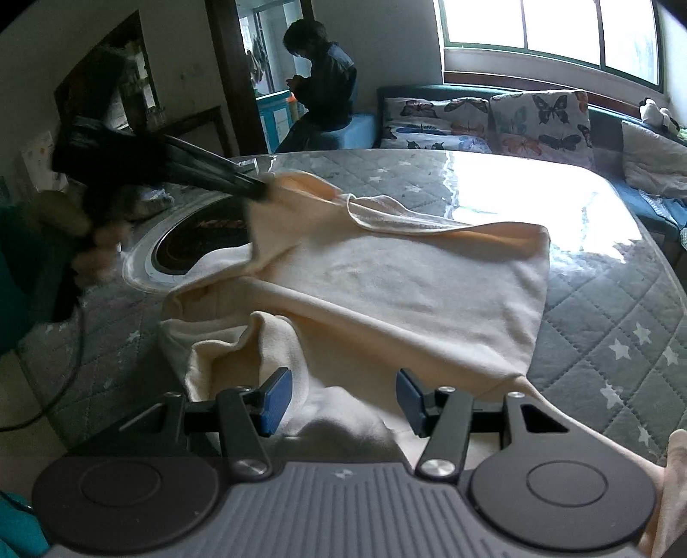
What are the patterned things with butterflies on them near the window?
They are cushions on the sofa.
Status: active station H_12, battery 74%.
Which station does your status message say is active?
The active station is H_12.
closest to cam between the dark round inset at <189, 241> and the cream garment at <387, 283>?
Should be the cream garment.
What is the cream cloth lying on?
the grey quilted table cover
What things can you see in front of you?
I can see a cream cloth on a quilted grey table cover, another gripper, a sofa with cushions, a window and a person sitting in the background.
